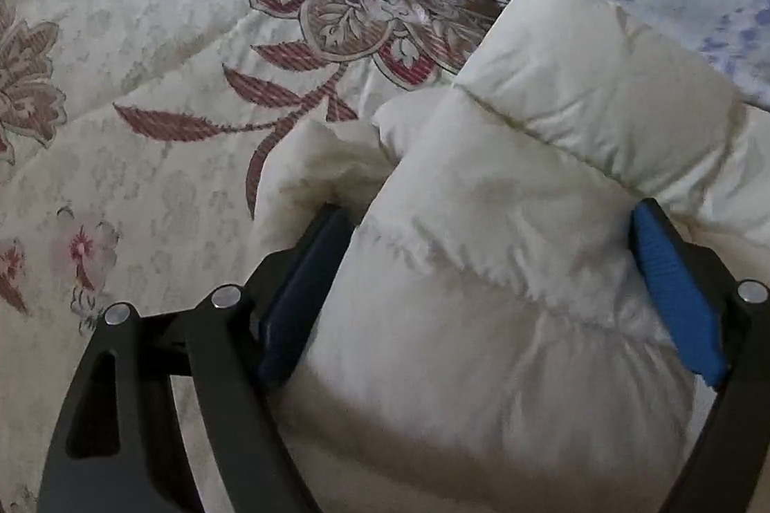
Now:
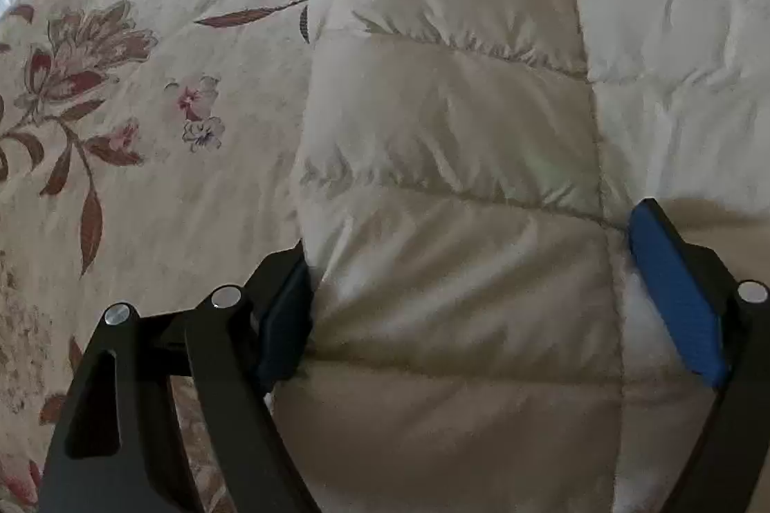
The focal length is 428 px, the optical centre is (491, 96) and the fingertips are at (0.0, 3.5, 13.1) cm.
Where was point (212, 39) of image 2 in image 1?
[127, 150]
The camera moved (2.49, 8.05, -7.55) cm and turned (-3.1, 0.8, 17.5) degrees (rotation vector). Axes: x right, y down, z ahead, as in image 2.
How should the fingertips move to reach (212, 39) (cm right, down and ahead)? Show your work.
In image 1: (127, 150)
Lens distortion: too large to triangulate
Estimated depth ≈ 18.2 cm
Right of the camera ≈ -14.2 cm
Down from the camera ≈ -2.9 cm
From the fingertips = (right, down, depth) - fingertips = (-14.2, -2.9, 18.2) - (0.0, 3.5, 13.1) = (-14.2, -6.4, 5.1) cm
Between the fingers? no
